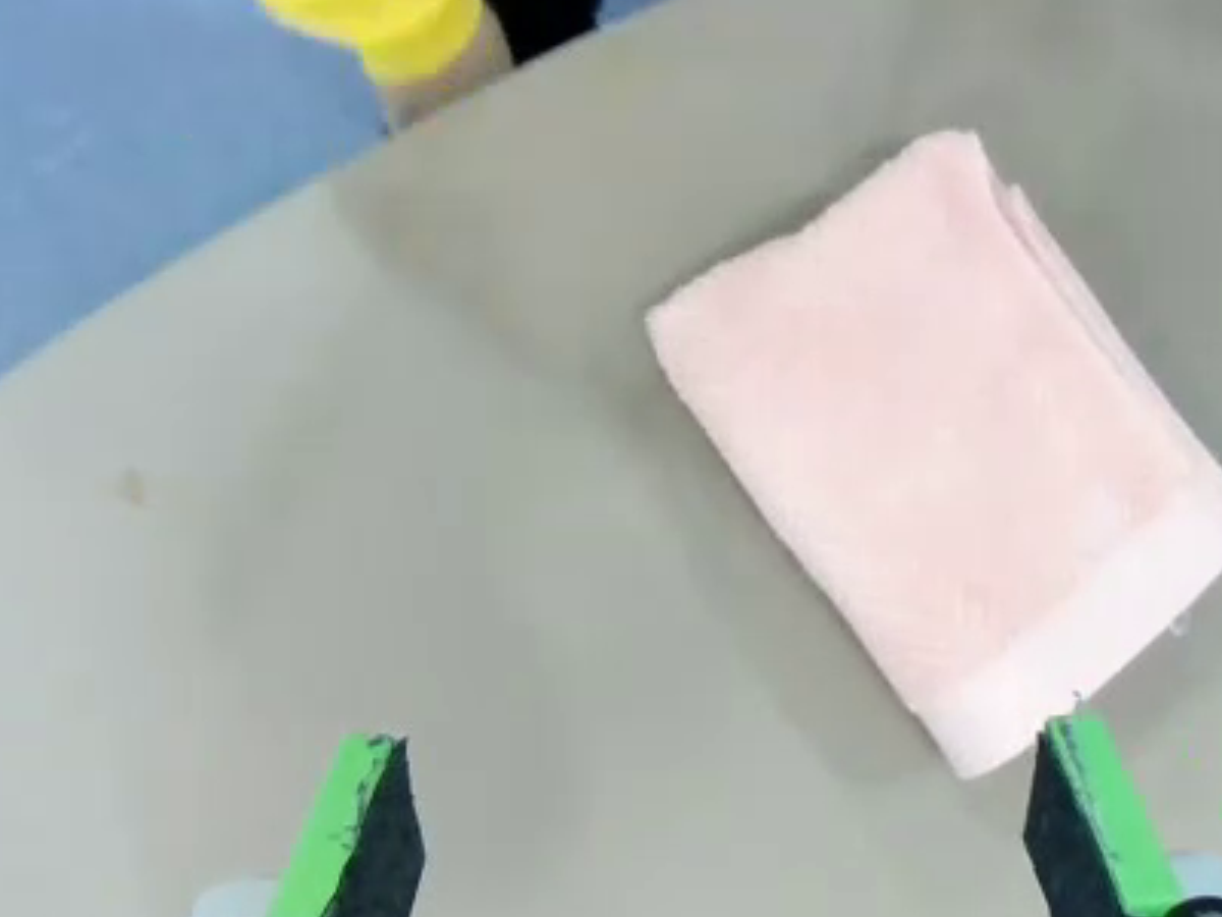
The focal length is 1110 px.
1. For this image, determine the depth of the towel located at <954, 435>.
about 49.8 centimeters
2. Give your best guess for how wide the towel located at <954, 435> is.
about 24.8 centimeters
